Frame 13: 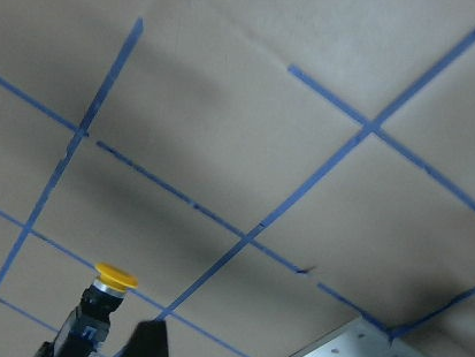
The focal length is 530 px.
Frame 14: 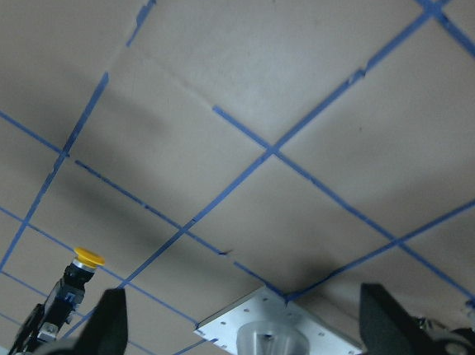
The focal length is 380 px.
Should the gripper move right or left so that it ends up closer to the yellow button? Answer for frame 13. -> left
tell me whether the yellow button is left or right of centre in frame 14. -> left
